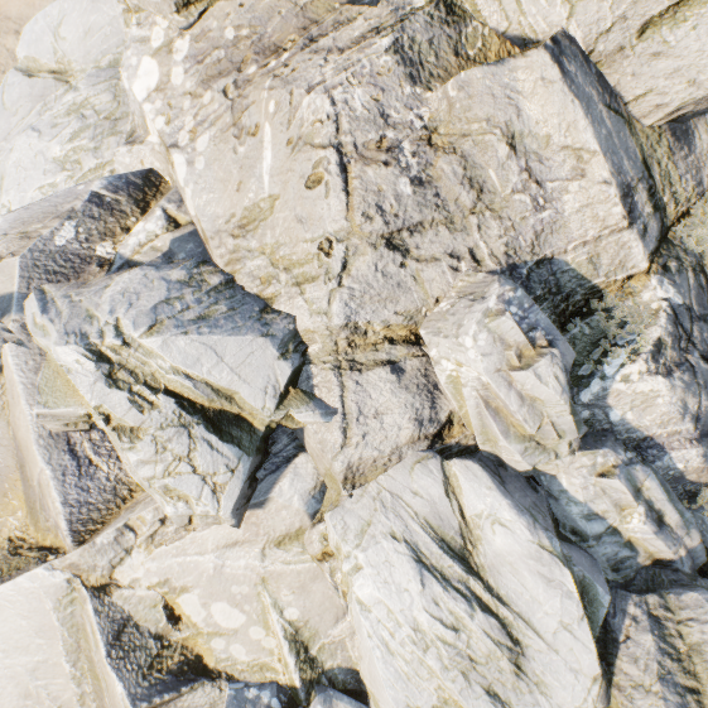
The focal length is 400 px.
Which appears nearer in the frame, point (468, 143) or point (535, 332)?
point (535, 332)

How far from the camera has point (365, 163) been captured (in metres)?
8.75

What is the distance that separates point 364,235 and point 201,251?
161 inches

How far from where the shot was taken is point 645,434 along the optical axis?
9369 millimetres

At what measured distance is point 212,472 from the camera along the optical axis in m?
8.63

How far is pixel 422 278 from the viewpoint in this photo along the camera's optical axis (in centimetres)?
891

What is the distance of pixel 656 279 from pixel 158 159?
1243 centimetres

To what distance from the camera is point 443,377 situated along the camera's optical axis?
8.68 meters

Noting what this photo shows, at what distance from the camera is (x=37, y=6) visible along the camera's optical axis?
901 inches

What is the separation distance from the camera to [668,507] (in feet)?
29.4

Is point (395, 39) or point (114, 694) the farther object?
point (114, 694)

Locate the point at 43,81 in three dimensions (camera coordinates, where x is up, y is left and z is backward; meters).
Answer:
(10.39, 11.81, -15.12)

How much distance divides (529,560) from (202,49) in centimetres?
1358

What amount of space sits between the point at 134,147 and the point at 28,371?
20.1ft

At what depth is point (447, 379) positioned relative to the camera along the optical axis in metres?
8.67

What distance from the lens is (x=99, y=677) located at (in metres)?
9.40

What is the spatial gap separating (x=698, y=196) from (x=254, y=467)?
12.4 meters

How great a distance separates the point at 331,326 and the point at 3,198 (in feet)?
45.8

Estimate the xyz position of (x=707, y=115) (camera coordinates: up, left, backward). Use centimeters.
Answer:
(583, -863, -968)

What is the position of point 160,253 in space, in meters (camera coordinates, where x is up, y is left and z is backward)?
(2.48, 4.72, -9.83)

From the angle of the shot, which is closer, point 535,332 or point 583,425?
point 535,332
